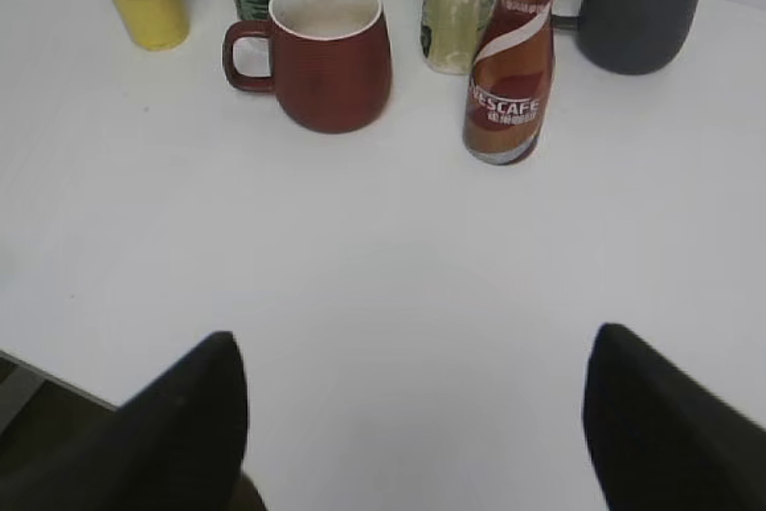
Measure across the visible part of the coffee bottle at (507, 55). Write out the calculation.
Physical span ~ 4.9 cm
Edges: (478, 52), (553, 61)
Span in the image = sqrt((553 - 478)**2 + (61 - 52)**2) = 76 px
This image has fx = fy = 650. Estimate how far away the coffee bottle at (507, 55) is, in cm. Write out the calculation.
Distance = focal length * physical span / span in the image = 650 * 4.9 / 76 = 41.9 cm
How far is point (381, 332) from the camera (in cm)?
39.5
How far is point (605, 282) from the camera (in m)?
0.420
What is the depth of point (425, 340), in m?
0.393
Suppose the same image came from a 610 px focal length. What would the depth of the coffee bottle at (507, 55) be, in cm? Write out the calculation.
Distance = focal length * physical span / span in the image = 610 * 4.9 / 76 = 39.3 cm
